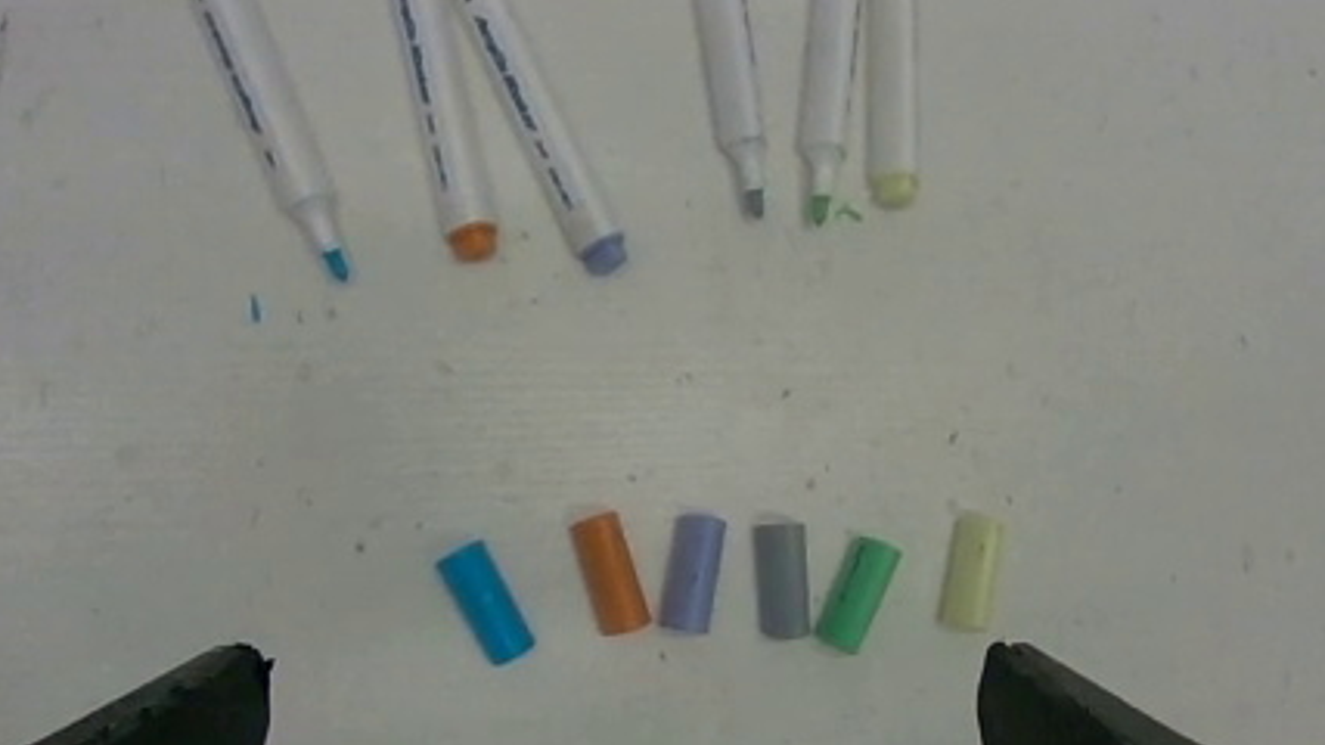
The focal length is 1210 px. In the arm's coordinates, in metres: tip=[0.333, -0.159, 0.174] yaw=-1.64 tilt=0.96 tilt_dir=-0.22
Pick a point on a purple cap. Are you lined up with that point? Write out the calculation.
Purple cap: at (696, 535)
Where the gripper would land if lowered straight down: (527, 627)
Offset right in the picture ≈ 0.044 m
Offset up in the picture ≈ 0.023 m
Picture right, in the arm's axes = (cos(yaw), sin(yaw)) = (cos(-1.64), sin(-1.64)) = (-0.069, -0.998)
Picture up, in the arm's axes = (-sin(yaw), cos(yaw)) = (0.998, -0.069)
Move = offset right * picture right + offset up * picture up = 0.044 * (-0.069, -0.998) + 0.023 * (0.998, -0.069) = (0.020, -0.045) m
Target = tip + move = (0.333, -0.159) + (0.020, -0.045) = (0.353, -0.204) m
Distance to move = sqrt(0.020^2 + (-0.045)^2) = 0.049 m
Lined up (within 0.02 m)? 0.049 >= 0.02, so no
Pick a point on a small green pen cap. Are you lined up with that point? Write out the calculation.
Small green pen cap: at (861, 585)
Where the gripper would land if lowered straight down: (527, 627)
Offset right in the picture ≈ 0.089 m
Offset up in the picture ≈ 0.010 m
Picture right, in the arm's axes = (cos(yaw), sin(yaw)) = (cos(-1.64), sin(-1.64)) = (-0.069, -0.998)
Picture up, in the arm's axes = (-sin(yaw), cos(yaw)) = (0.998, -0.069)
Move = offset right * picture right + offset up * picture up = 0.089 * (-0.069, -0.998) + 0.010 * (0.998, -0.069) = (0.004, -0.090) m
Target = tip + move = (0.333, -0.159) + (0.004, -0.090) = (0.337, -0.249) m
Distance to move = sqrt(0.004^2 + (-0.090)^2) = 0.090 m
Lined up (within 0.02 m)? 0.090 >= 0.02, so no
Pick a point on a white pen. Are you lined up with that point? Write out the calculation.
White pen: at (550, 150)
Where the gripper would land if lowered straight down: (527, 627)
Offset right in the picture ≈ 0.004 m
Offset up in the picture ≈ 0.121 m
Picture right, in the arm's axes = (cos(yaw), sin(yaw)) = (cos(-1.64), sin(-1.64)) = (-0.069, -0.998)
Picture up, in the arm's axes = (-sin(yaw), cos(yaw)) = (0.998, -0.069)
Move = offset right * picture right + offset up * picture up = 0.004 * (-0.069, -0.998) + 0.121 * (0.998, -0.069) = (0.120, -0.012) m
Target = tip + move = (0.333, -0.159) + (0.120, -0.012) = (0.453, -0.171) m
Distance to move = sqrt(0.120^2 + (-0.012)^2) = 0.121 m
Lined up (within 0.02 m)? 0.121 >= 0.02, so no
